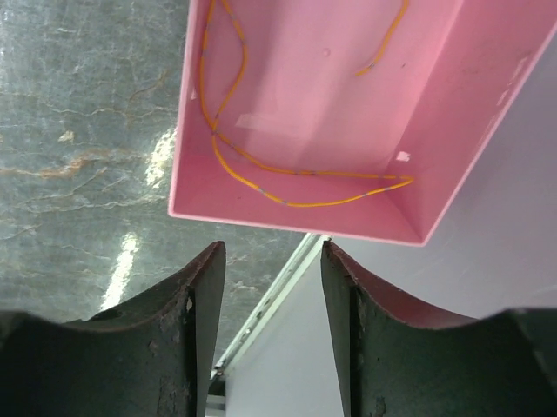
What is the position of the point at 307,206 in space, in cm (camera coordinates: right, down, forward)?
(1.8, -0.2, 20.3)

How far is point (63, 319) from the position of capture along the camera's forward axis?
30.2 centimetres

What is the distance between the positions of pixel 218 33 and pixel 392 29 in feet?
0.332

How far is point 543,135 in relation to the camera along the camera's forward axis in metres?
0.181

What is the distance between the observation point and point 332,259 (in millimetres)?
123

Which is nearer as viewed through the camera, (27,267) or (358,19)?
(358,19)

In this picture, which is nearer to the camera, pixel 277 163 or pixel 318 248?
pixel 277 163

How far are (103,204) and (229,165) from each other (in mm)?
97

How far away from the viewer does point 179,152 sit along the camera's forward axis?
5.96 inches

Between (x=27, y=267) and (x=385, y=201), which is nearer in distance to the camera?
(x=385, y=201)

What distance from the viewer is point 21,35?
0.179 metres

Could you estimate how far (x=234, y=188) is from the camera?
0.657ft

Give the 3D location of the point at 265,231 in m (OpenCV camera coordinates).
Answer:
(-0.009, 0.018, 0.277)

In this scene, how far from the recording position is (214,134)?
221 millimetres

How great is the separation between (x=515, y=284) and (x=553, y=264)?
2.0cm

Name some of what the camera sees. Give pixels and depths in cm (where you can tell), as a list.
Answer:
- pink bin (452, 114): 19.3 cm
- cable (262, 166)

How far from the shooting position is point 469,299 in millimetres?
191

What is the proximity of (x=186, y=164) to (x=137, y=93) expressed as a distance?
0.052 meters
